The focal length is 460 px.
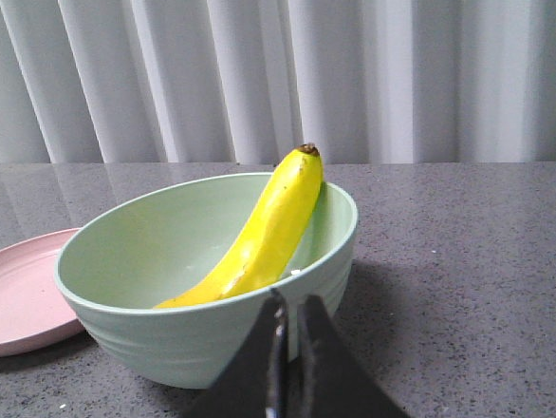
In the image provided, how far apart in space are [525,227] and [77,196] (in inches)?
24.32

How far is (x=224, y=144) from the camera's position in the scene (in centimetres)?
78.3

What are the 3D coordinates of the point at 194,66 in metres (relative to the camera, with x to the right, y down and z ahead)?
(-0.133, -0.225, 0.737)

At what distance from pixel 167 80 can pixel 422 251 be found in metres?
0.515

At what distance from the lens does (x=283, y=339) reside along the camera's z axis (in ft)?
0.299

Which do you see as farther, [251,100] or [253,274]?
[251,100]

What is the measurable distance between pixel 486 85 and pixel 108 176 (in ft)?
1.990

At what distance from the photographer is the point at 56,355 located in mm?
362

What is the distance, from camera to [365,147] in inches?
27.58

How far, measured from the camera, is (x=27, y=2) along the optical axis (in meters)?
0.797

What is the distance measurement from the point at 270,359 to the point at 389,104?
0.611 metres

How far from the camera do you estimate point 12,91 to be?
2.946ft

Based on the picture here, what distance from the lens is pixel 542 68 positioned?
550 mm

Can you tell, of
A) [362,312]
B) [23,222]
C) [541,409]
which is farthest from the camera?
[23,222]

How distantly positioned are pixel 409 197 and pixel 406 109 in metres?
0.152

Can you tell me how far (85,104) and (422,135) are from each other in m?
0.610

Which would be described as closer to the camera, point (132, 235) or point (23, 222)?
point (132, 235)

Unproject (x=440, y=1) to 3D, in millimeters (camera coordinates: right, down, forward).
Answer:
(201, -256, 572)

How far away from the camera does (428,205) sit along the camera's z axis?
0.515 m

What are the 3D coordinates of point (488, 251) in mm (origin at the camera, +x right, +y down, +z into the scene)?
(186, 37, 411)

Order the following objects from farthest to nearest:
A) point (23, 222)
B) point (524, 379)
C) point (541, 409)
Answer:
point (23, 222)
point (524, 379)
point (541, 409)

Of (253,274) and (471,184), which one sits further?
(471,184)

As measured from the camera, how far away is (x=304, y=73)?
66.6 cm
